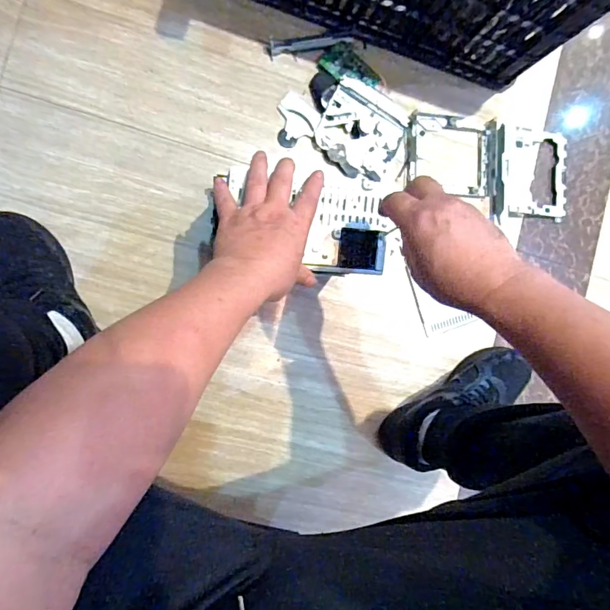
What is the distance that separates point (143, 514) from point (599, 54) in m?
0.99

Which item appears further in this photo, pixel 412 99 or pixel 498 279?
pixel 412 99

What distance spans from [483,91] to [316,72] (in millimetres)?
286

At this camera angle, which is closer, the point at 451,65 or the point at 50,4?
the point at 50,4

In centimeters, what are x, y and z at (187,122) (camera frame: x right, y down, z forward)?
(-17.3, -26.8, 65.2)

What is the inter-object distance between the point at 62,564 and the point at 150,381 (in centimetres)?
9.3

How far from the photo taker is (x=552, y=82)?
0.77m

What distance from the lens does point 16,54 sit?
0.62 metres

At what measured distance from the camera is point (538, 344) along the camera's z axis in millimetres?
291

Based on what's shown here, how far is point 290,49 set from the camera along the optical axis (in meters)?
0.68

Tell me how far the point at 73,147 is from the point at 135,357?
510mm

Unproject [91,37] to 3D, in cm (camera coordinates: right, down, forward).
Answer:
(-30.9, -38.7, 64.0)

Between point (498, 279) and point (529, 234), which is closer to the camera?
point (498, 279)

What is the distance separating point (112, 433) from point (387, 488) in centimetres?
56.7

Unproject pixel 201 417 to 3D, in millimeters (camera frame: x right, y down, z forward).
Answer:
(-152, 165, 652)

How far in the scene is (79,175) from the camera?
24.85 inches

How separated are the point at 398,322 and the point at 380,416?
150mm

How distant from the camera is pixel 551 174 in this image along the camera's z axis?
2.481ft

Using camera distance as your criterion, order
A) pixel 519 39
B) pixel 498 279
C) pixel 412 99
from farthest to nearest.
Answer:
1. pixel 412 99
2. pixel 519 39
3. pixel 498 279

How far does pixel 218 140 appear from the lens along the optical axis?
2.162ft

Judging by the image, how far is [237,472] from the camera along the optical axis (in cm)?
65.3

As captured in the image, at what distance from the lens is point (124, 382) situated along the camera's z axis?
0.788 ft

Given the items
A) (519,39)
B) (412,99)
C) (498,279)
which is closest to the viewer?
(498,279)
